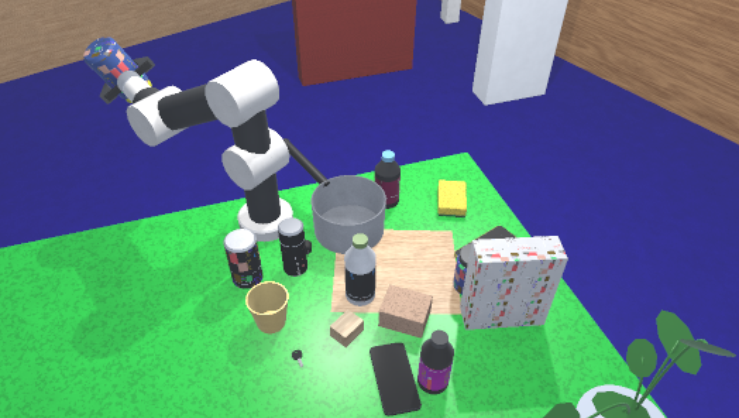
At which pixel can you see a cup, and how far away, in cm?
(268, 302), 116.4 cm

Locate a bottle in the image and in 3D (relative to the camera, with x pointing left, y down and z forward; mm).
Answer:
(360, 271), at (17, 124, 1117)

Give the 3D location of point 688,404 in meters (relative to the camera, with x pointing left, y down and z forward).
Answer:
(-1.064, 0.651, 1.874)

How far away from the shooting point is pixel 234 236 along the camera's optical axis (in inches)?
45.95

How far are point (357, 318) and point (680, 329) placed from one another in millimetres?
570

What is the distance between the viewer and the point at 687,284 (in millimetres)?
2252

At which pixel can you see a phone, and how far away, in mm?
(395, 379), 1057 mm

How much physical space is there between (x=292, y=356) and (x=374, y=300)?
21.0 cm

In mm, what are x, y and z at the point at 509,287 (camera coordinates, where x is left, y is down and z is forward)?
(-264, 148, 1064)

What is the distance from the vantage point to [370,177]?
4.921ft

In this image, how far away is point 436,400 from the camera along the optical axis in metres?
1.035

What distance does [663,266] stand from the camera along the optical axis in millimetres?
2323

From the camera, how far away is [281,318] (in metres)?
1.114

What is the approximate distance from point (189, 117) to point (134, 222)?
342 mm

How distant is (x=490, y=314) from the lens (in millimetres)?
1117

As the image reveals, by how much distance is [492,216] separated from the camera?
4.569 ft
